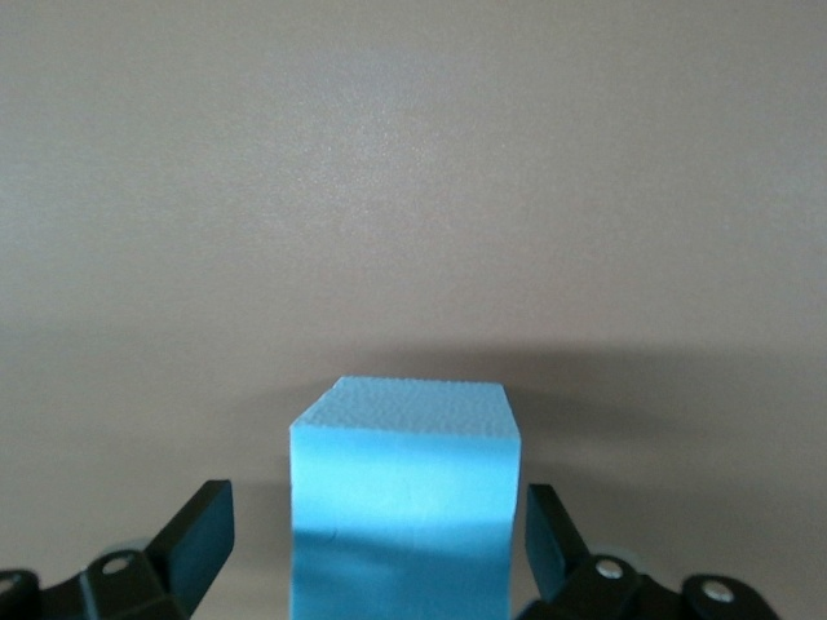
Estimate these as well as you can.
(1) Need the left-right offset of the sky-blue block wrt the fingertips.
Solution: 8 mm right.
(2) Does the robot need to move its hand up or down, as its camera sees things, to point at the sky-blue block?
Options: up | down
Solution: up
